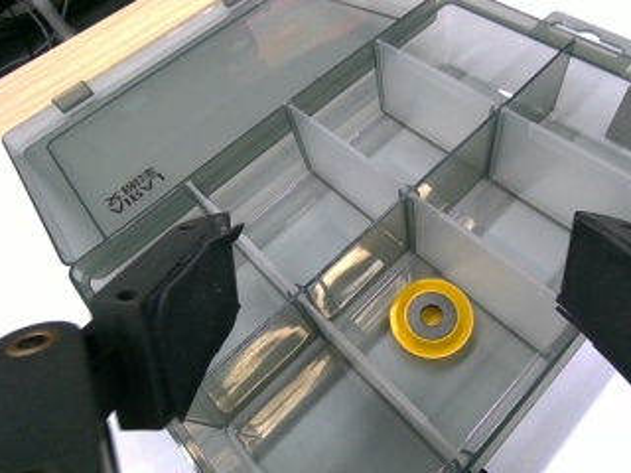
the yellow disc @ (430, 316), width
30 millimetres
